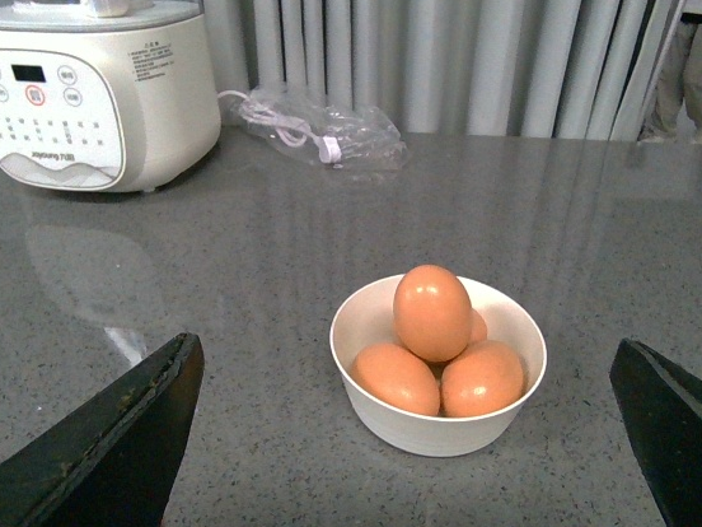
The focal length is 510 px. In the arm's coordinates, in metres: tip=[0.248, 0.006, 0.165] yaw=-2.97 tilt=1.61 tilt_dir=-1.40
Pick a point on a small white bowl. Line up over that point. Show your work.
Small white bowl: at (364, 318)
Going straight down, the gripper lands: below the image
Offset right in the image ≈ -0.008 m
Offset up in the image ≈ 0.176 m
Image right, in the arm's axes = (cos(yaw), sin(yaw)) = (cos(-2.97), sin(-2.97)) = (-0.985, -0.171)
Image up, in the arm's axes = (-sin(yaw), cos(yaw)) = (0.171, -0.985)
Move = offset right × image right + offset up × image up = -0.008 × (-0.985, -0.171) + 0.176 × (0.171, -0.985) = (0.038, -0.172) m
New position = tip + move = (0.248, 0.006) + (0.038, -0.172) = (0.286, -0.166) m
Length of the move = √(0.038² + (-0.172)²) = 0.176 m
Lined up to begin with (within 0.02 m)? 0.176 ≥ 0.02, so no
